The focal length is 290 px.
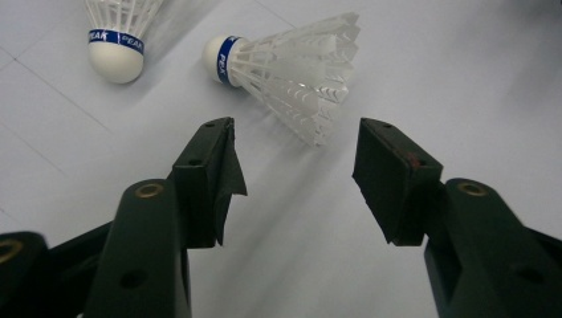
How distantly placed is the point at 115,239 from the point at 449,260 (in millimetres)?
80

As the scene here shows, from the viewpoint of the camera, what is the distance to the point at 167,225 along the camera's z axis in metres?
0.064

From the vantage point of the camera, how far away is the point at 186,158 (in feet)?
0.277

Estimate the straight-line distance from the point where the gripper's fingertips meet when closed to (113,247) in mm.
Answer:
67

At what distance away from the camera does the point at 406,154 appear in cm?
8.4

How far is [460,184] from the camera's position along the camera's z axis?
3.07 inches

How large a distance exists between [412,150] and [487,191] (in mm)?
22

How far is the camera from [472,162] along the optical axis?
0.918 ft

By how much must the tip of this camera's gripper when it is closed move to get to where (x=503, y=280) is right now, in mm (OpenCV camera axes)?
(36, 27, -56)

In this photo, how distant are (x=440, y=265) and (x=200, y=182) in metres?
0.067

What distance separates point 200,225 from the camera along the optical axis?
0.278 feet

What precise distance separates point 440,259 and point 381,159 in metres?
0.033

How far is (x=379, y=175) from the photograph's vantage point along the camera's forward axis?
0.313 feet

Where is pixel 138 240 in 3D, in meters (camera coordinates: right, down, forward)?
(-0.030, 0.017, 0.060)

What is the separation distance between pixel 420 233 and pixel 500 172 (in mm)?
263

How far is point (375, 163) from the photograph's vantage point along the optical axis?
0.321 ft

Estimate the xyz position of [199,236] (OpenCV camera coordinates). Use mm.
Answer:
(-24, 23, 85)

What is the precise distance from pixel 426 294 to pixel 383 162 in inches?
6.46

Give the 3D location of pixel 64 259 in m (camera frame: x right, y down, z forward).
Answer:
(-0.051, 0.023, 0.066)

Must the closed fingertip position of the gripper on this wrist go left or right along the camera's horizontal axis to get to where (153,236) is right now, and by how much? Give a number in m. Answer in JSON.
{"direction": "left", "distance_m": 0.032}

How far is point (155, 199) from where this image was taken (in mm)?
72
